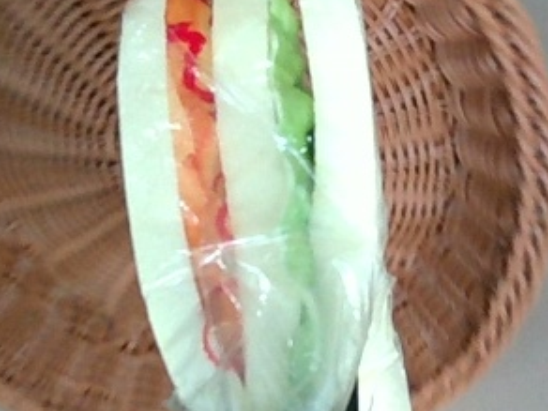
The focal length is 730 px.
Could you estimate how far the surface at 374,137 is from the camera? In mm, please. 137
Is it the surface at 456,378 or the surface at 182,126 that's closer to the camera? surface at 182,126
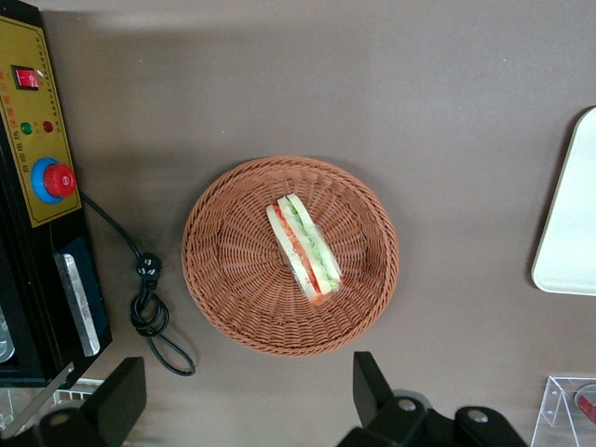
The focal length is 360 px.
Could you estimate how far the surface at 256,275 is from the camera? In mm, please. 538
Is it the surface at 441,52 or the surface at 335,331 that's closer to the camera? surface at 441,52
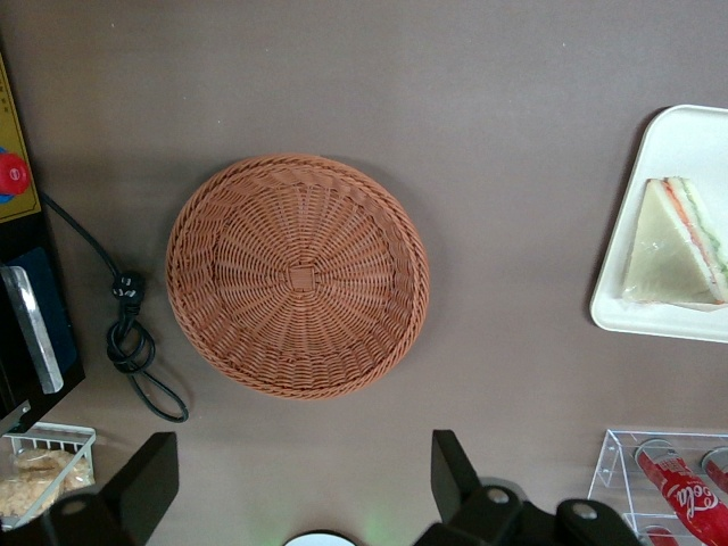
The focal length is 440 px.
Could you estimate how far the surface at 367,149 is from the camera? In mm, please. 488
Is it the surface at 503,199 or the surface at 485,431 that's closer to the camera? surface at 503,199
